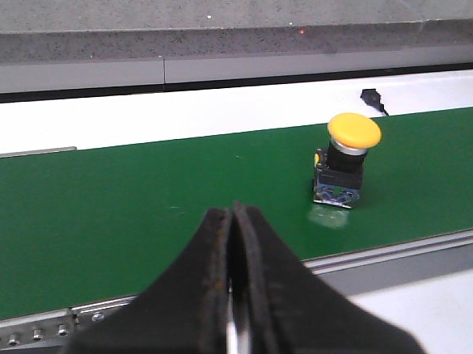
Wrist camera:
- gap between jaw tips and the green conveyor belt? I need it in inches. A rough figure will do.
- Roughly 9 inches.
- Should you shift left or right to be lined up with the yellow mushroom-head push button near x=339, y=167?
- Right.
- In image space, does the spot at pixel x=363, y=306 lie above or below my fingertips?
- Below.
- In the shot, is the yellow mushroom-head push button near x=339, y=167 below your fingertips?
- No.
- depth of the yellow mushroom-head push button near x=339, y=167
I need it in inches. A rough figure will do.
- Roughly 13 inches.
